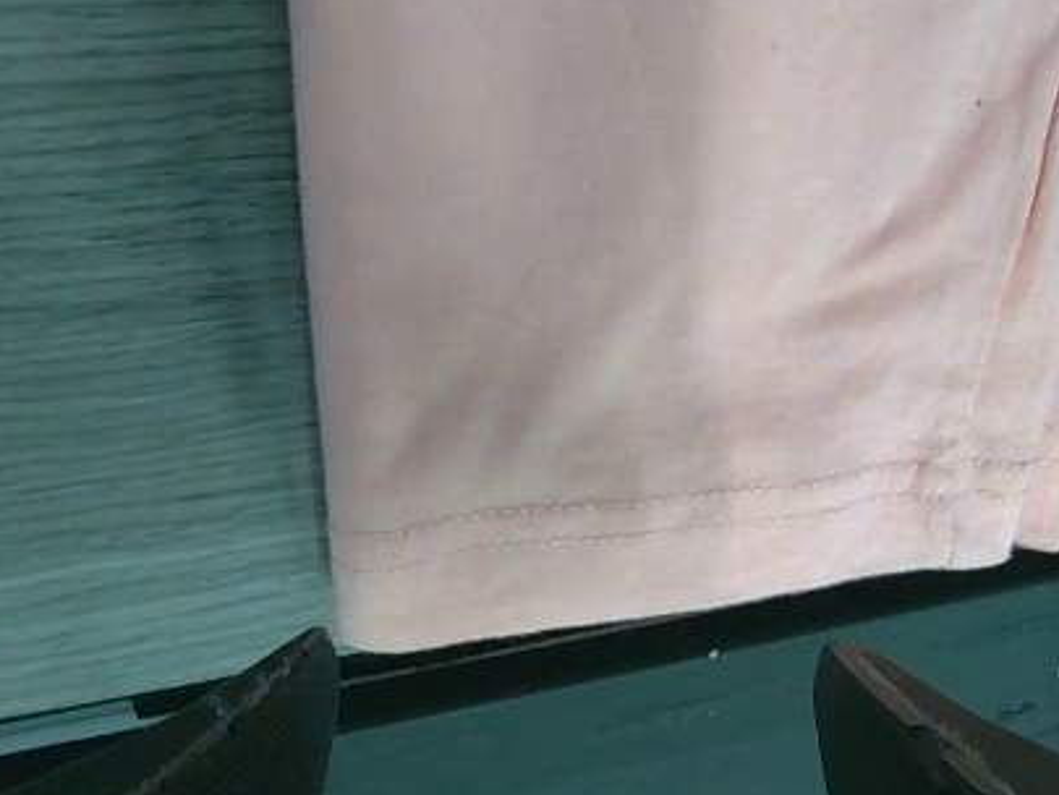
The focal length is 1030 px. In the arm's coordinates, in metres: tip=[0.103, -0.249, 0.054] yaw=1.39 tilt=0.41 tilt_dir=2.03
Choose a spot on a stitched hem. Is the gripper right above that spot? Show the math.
Stitched hem: pixel (655, 521)
Spot straight below the gripper: (525, 546)
Error right in the picture ~ 0.024 m
Error up in the picture ~ -0.001 m
Picture right, in the arm's axes = (cos(yaw), sin(yaw)) = (cos(1.39), sin(1.39)) = (0.180, 0.984)
Picture up, in the arm's axes = (-sin(yaw), cos(yaw)) = (-0.984, 0.180)
Move = error right * picture right + error up * picture up = 0.024 * (0.180, 0.984) + (-0.001) * (-0.984, 0.180) = (0.005, 0.023) m
New position = tip + move = (0.103, -0.249) + (0.005, 0.023) = (0.108, -0.226) m
Length of the move = sqrt(0.005**2 + 0.023**2) = 0.024 m
Lined up (within 0.02 m)? 0.024 >= 0.02, so no
